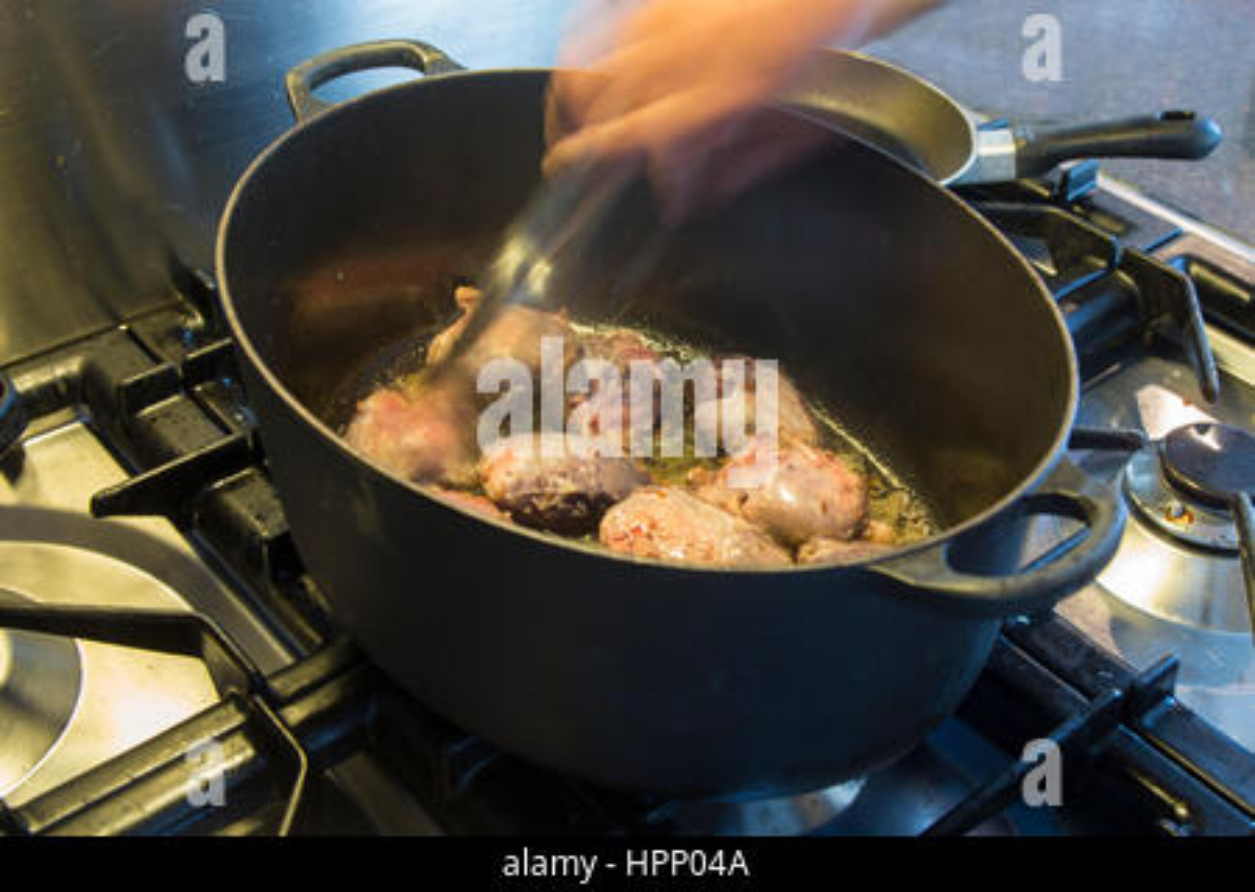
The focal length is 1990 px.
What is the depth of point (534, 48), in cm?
98.0
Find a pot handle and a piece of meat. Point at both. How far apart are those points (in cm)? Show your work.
Pot handle: pixel (1044, 570), depth ≈ 57.3 cm
Piece of meat: pixel (687, 531), depth ≈ 70.9 cm
Gap in the image plane ≈ 9.9 cm
Depth gap = 70.9 - 57.3 = 13.6 cm
Total distance = sqrt(gap in the image plane^2 + depth gap^2) = sqrt(9.9^2 + 13.6^2) = 16.8 cm
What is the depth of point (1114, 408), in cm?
84.5
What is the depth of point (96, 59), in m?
0.79
